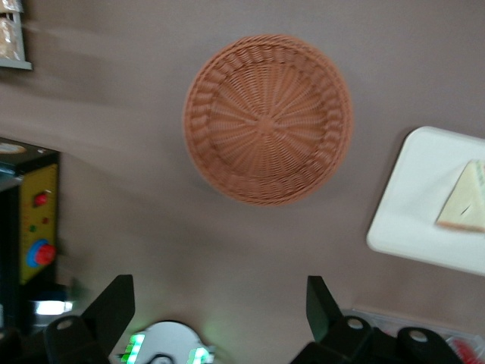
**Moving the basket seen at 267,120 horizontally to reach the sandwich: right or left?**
right

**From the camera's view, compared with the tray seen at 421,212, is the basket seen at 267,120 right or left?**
left

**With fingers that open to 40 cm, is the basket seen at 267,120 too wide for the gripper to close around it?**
No.

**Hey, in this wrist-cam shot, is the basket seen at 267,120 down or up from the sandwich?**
up

